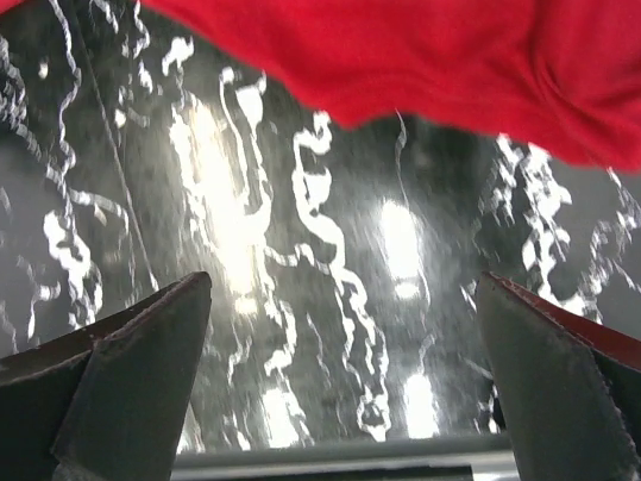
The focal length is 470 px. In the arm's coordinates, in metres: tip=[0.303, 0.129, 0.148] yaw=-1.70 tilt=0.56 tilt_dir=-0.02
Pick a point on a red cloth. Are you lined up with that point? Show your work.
Red cloth: at (545, 39)
Spot straight below the gripper: (360, 184)
Offset right in the image ~ 0.091 m
Offset up in the image ~ 0.079 m
Image right, in the arm's axes = (cos(yaw), sin(yaw)) = (cos(-1.70), sin(-1.70)) = (-0.129, -0.992)
Image up, in the arm's axes = (-sin(yaw), cos(yaw)) = (0.992, -0.129)
Move = offset right * image right + offset up * image up = 0.091 * (-0.129, -0.992) + 0.079 * (0.992, -0.129) = (0.067, -0.100) m
Target = tip + move = (0.303, 0.129) + (0.067, -0.100) = (0.370, 0.029) m
Distance to move = sqrt(0.067**2 + (-0.100)**2) = 0.120 m
Lined up (within 0.02 m)? 0.120 >= 0.02, so no
